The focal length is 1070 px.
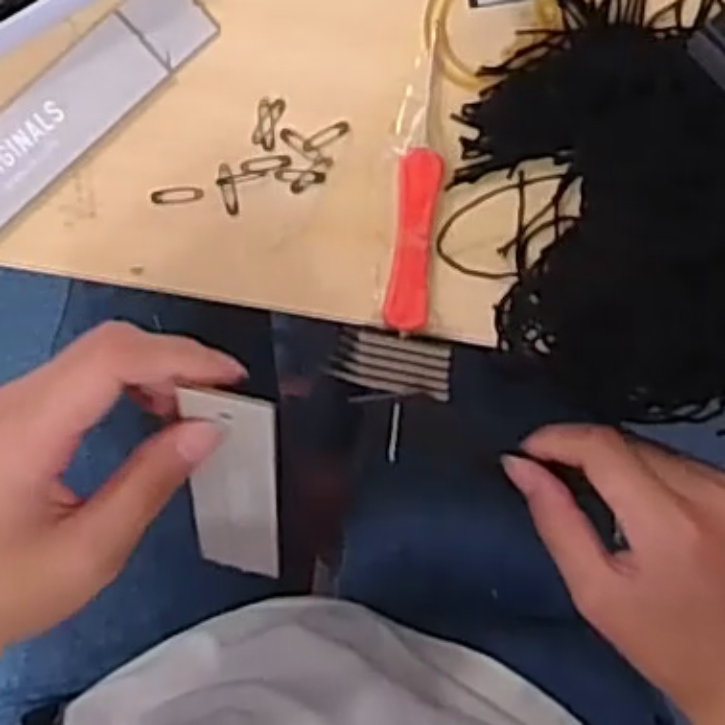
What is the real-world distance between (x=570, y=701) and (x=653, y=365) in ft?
0.79

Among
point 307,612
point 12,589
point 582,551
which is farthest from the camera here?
point 307,612

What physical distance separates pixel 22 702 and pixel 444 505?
0.787 ft

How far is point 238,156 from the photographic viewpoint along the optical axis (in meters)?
0.39

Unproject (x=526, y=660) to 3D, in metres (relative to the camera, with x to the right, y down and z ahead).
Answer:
(0.081, 0.148, 0.577)

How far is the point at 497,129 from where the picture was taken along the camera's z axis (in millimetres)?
392

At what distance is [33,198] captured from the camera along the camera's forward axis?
0.38 m

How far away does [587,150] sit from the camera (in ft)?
1.25

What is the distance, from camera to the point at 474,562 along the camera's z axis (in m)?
0.59

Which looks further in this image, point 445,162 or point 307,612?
point 307,612

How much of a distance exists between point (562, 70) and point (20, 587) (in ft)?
0.84

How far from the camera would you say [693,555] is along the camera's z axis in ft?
1.30

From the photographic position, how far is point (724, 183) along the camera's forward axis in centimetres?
36.2

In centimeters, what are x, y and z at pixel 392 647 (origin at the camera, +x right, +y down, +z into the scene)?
(1.3, 13.6, 54.7)

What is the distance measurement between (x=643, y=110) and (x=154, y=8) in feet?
0.58

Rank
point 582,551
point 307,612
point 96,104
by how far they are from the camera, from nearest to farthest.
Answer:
1. point 96,104
2. point 582,551
3. point 307,612

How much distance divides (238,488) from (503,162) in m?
0.15

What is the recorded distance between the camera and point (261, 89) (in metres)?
0.39

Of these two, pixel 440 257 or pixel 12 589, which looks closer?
pixel 12 589

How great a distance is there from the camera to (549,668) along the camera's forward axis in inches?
22.45

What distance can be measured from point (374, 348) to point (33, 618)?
0.14 m

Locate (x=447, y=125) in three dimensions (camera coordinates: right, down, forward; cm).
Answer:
(3.1, -8.7, 39.2)

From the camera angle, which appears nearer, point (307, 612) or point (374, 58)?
point (374, 58)
